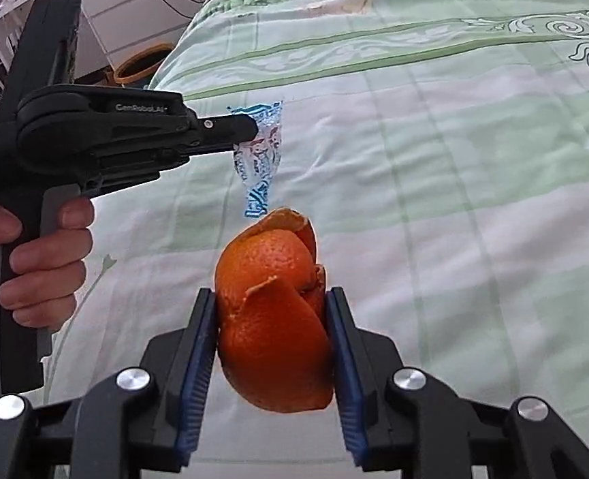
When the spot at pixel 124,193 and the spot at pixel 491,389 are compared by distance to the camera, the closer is the spot at pixel 491,389.
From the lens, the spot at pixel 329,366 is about 10.6 cm away.
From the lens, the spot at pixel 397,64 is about 40.5 cm away.
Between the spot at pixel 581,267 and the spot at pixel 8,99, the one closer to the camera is the spot at pixel 8,99.
